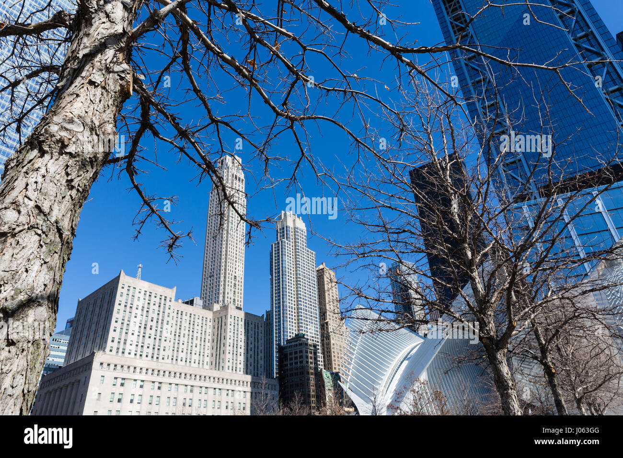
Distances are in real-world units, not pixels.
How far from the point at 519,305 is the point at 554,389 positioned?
3.28 m

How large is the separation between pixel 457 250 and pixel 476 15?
342 centimetres

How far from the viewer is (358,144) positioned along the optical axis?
3299mm

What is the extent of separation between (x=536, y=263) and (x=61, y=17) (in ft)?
18.6

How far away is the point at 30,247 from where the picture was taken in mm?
1499

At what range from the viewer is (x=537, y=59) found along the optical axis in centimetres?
7031

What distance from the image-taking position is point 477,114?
6.03 meters

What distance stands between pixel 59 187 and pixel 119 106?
2.50ft

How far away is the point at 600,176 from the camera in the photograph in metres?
4.21

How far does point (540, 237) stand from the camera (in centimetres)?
462

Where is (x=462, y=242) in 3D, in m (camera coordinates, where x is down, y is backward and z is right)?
(0.20, -5.12, 2.31)

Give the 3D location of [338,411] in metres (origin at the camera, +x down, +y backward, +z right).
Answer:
(16.20, -29.75, 2.41)

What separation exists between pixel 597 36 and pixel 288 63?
97.0m

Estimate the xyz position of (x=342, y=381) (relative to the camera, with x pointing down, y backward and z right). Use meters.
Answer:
(15.66, -34.34, 3.17)

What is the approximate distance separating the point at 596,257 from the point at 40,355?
19.0 ft

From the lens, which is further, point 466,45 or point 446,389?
point 446,389

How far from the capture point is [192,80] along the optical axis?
127 inches

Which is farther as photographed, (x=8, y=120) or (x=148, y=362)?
(x=148, y=362)

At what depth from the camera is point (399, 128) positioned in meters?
3.50

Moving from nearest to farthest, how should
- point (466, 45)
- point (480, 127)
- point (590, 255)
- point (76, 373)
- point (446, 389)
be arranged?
point (466, 45) < point (590, 255) < point (480, 127) < point (446, 389) < point (76, 373)

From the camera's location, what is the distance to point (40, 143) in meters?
1.70
